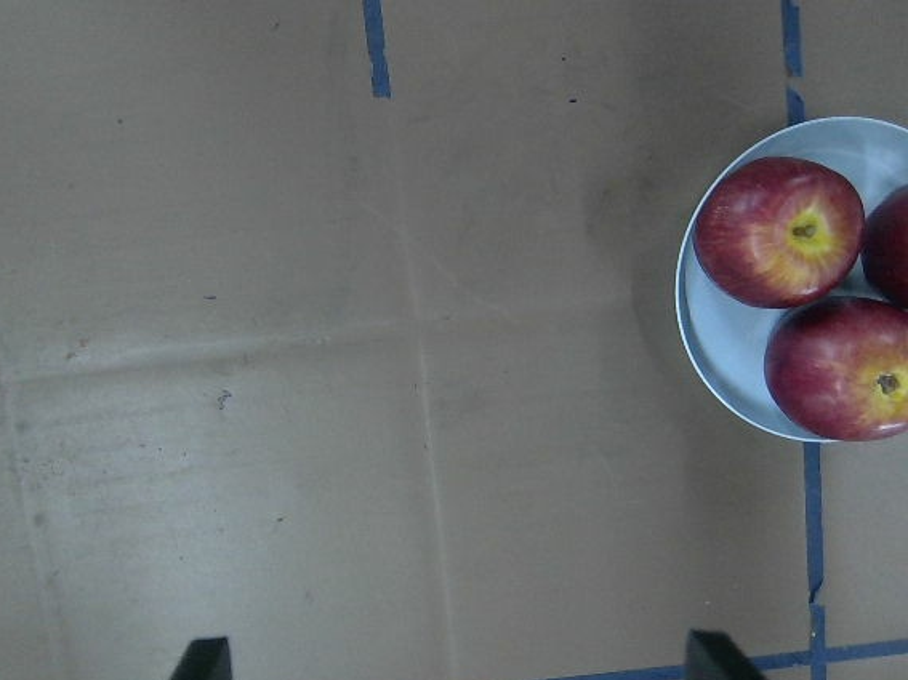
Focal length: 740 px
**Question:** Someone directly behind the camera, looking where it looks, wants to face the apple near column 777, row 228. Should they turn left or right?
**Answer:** Right

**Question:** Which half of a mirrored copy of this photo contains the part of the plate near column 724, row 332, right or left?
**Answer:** Left

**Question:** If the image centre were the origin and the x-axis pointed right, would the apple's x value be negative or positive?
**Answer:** Positive

